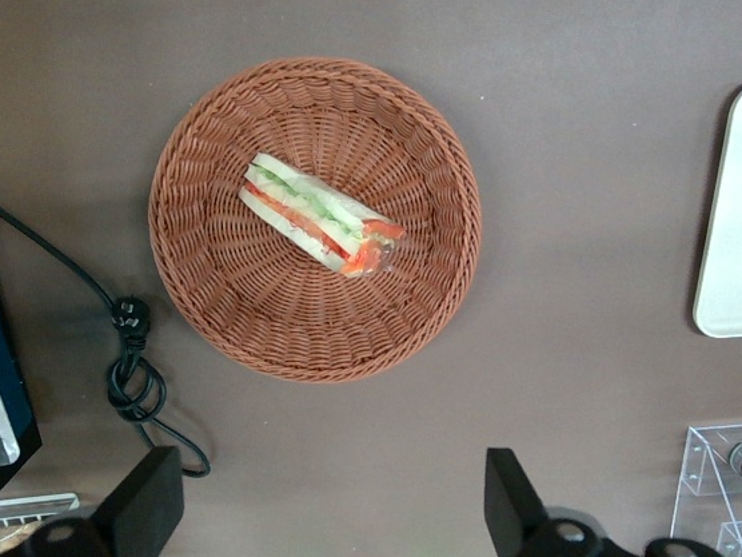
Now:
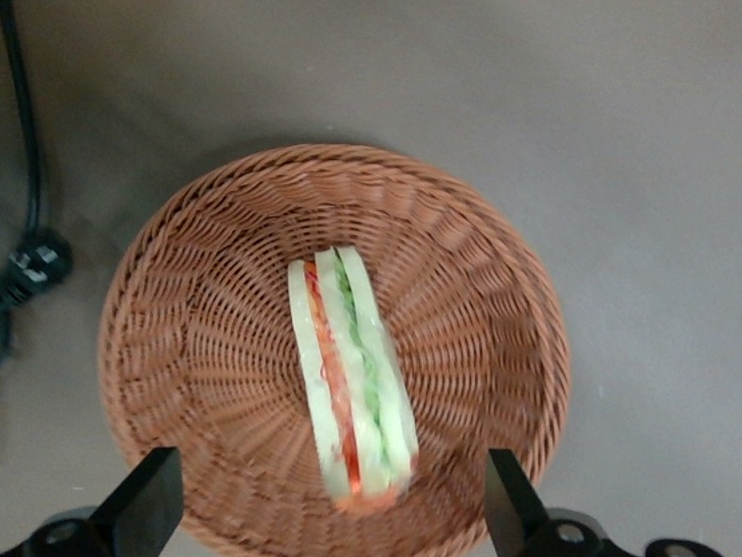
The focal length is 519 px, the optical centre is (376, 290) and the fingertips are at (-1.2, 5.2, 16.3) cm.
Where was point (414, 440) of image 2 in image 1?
[363, 212]
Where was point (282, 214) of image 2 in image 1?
[212, 173]
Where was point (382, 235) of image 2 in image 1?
[271, 132]
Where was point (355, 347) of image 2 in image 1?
[296, 197]
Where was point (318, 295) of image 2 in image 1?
[262, 193]
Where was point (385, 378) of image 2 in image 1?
[322, 197]
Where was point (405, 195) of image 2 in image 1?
[253, 97]
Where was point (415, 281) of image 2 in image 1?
[311, 139]
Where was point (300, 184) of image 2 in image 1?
[200, 147]
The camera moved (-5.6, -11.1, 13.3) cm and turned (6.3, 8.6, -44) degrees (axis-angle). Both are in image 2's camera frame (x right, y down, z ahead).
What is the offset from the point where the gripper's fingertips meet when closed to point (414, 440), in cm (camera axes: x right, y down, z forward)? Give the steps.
In image 1: (363, 212)
Lens distortion: small
Without the rotation = (363, 212) rotated by (-6.3, -8.6, 44) degrees = (329, 248)
Shift in y = 248 - 440 = -192 px
Pixels from centre = 248 - 290 = -42 px
Depth = (focal length * move down - pixels from centre * move ahead) / shift = (519 * (-11.1) - (-42) * 13.3) / (-192) = (-5760.9 - (-558.6)) / (-192) = -5202.3 / (-192) = 27.1 cm
Right of the camera = (x - centre x) * depth / focal length = (414 - 376) * 27.1 / 519 = 2.0 cm
Down from the camera = (y - centre y) * depth / focal length = (440 - 290) * 27.1 / 519 = 7.8 cm
From the fingertips = (right, down, depth) - fingertips = (2.0, 7.8, 27.1) - (-1.2, 5.2, 16.3) = (3.2, 2.6, 10.8) cm
Is that point where the fingertips would close? no
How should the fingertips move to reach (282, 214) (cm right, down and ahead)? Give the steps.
In image 1: (212, 173)
Lens distortion: small
Without the rotation = (212, 173) rotated by (-6.3, -8.6, 44) degrees = (247, 113)
Shift in y = 113 - 214 = -101 px
Pixels from centre = 113 - 290 = -177 px
Depth = (focal length * move down - pixels from centre * move ahead) / shift = (519 * (-11.1) - (-177) * 13.3) / (-101) = (-5760.9 - (-2354.1)) / (-101) = -3406.8 / (-101) = 33.7 cm
Right of the camera = (x - centre x) * depth / focal length = (282 - 376) * 33.7 / 519 = -6.1 cm
Down from the camera = (y - centre y) * depth / focal length = (214 - 290) * 33.7 / 519 = -4.9 cm
From the fingertips = (right, down, depth) - fingertips = (-6.1, -4.9, 33.7) - (-1.2, 5.2, 16.3) = (-4.9, -10.1, 17.4) cm
Is that point where the fingertips would close? no
